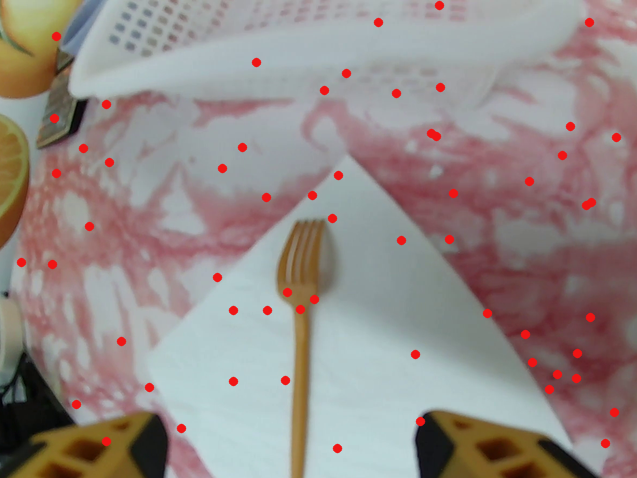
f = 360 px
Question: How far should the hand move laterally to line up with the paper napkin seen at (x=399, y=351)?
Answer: right: 5.0 cm

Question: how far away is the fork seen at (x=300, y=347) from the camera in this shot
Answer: 18.8 cm

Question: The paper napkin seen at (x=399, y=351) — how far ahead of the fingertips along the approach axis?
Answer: 7.1 cm

